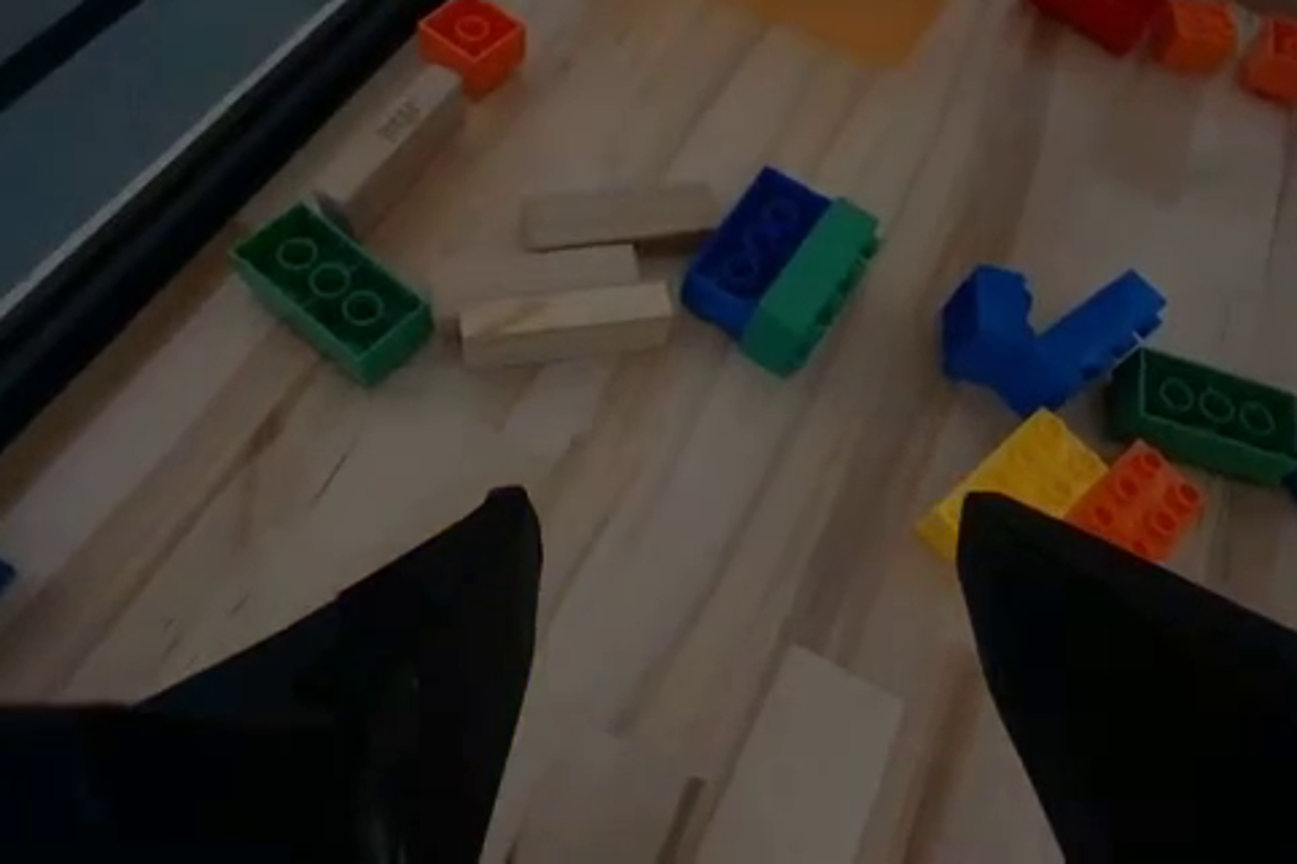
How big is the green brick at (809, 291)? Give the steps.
True size: about 6.9 cm
Opposite edges: (764, 364), (859, 211)
Apparent size = sqrt((859 - 764)^2 + (364 - 211)^2) = 180 px
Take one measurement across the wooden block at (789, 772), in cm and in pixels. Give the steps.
True size: about 4.2 cm
Opposite edges: (741, 751), (869, 807)
Apparent size = sqrt((869 - 741)^2 + (807 - 751)^2) = 140 px
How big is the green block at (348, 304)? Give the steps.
True size: about 6.8 cm
Opposite edges: (262, 232), (411, 357)
Apparent size = sqrt((411 - 262)^2 + (357 - 232)^2) = 194 px
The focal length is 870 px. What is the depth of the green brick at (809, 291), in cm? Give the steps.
Distance from the camera = focal length * true size / apparent size = 870 * 6.9 / 180 = 33.4 cm
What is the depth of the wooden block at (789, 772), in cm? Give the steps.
Distance from the camera = focal length * true size / apparent size = 870 * 4.2 / 140 = 26.1 cm
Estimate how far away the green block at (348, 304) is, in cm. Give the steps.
Distance from the camera = focal length * true size / apparent size = 870 * 6.8 / 194 = 30.5 cm
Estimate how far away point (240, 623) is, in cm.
26.2
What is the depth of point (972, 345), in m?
0.319
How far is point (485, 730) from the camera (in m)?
0.084
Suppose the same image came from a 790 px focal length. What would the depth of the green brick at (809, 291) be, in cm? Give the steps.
Distance from the camera = focal length * true size / apparent size = 790 * 6.9 / 180 = 30.3 cm
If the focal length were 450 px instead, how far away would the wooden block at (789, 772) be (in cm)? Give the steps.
Distance from the camera = focal length * true size / apparent size = 450 * 4.2 / 140 = 13.5 cm
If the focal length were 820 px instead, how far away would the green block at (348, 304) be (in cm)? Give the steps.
Distance from the camera = focal length * true size / apparent size = 820 * 6.8 / 194 = 28.7 cm
